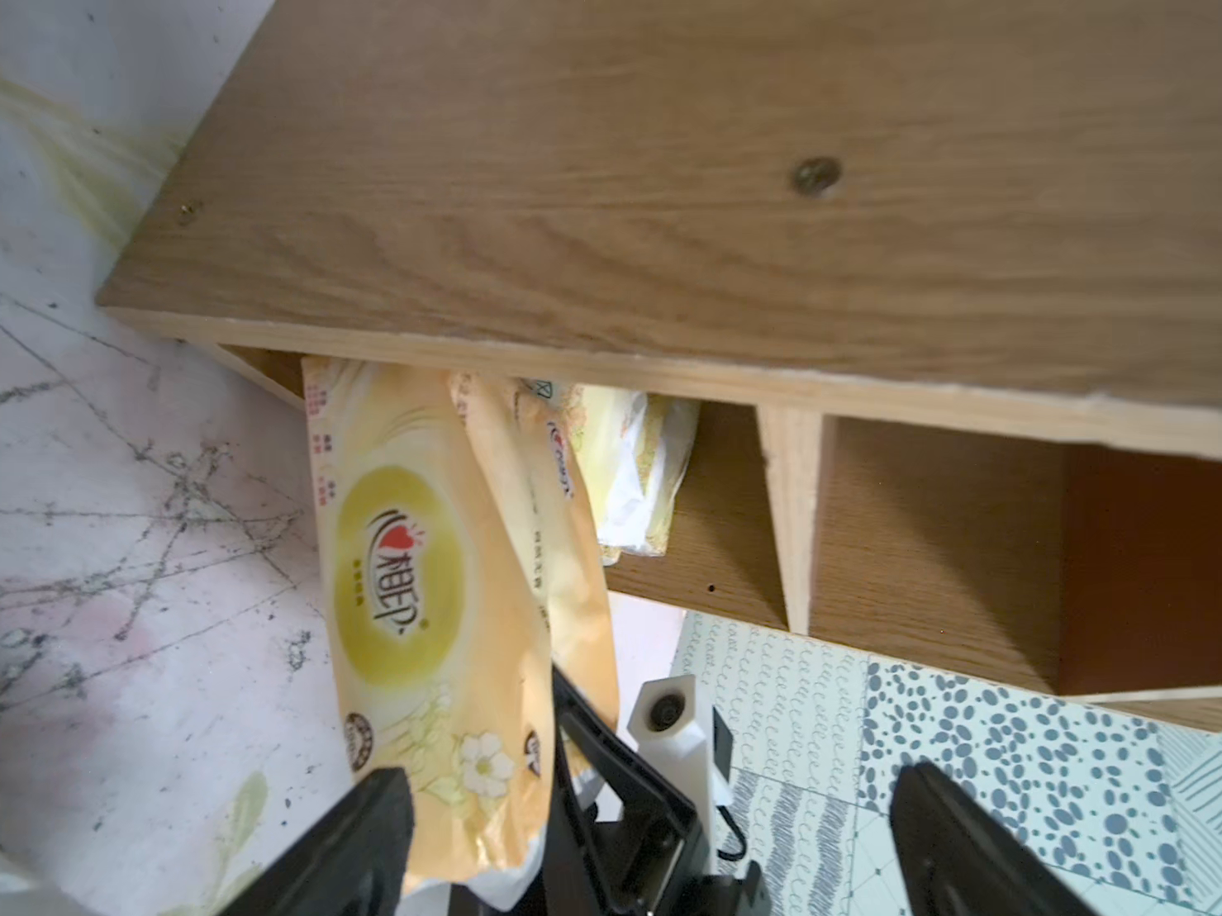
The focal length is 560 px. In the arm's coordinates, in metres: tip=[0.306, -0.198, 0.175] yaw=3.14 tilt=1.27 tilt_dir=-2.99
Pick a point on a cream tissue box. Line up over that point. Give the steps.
Cream tissue box: pixel (419, 600)
Going straight down, the gripper lands at: (60, 637)
Gap right in the image: about 0.020 m
Gap up in the image: about 0.015 m
Image right, in the arm's axes = (cos(yaw), sin(yaw)) = (cos(3.14), sin(3.14)) = (-1.000, 0.002)
Image up, in the arm's axes = (-sin(yaw), cos(yaw)) = (-0.002, -1.000)
Move = gap right * image right + gap up * image up = 0.020 * (-1.000, 0.002) + 0.015 * (-0.002, -1.000) = (-0.020, -0.015) m
New position = tip + move = (0.306, -0.198) + (-0.020, -0.015) = (0.286, -0.213) m
Length of the move = sqrt((-0.020)^2 + (-0.015)^2) = 0.025 m
Already lined up (within 0.02 m)? 0.025 >= 0.02, so no
